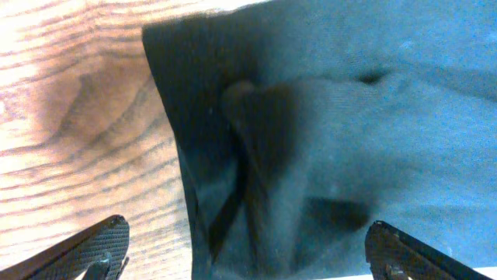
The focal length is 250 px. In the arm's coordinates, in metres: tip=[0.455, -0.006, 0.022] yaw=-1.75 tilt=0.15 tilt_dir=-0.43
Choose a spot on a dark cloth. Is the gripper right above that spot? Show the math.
Dark cloth: pixel (335, 144)
Going straight down, the gripper lands at: (245, 193)
Gap right in the image ≈ 0.041 m
Gap up in the image ≈ 0.025 m
Image right, in the arm's axes = (cos(yaw), sin(yaw)) = (cos(-1.75), sin(-1.75)) = (-0.178, -0.984)
Image up, in the arm's axes = (-sin(yaw), cos(yaw)) = (0.984, -0.178)
Move = gap right × image right + gap up × image up = 0.041 × (-0.178, -0.984) + 0.025 × (0.984, -0.178) = (0.017, -0.045) m
Goal = tip + move = (0.455, -0.006) + (0.017, -0.045) = (0.472, -0.051) m
Length of the move = √(0.017² + (-0.045)²) = 0.048 m
Lined up (within 0.02 m)? 0.048 ≥ 0.02, so no
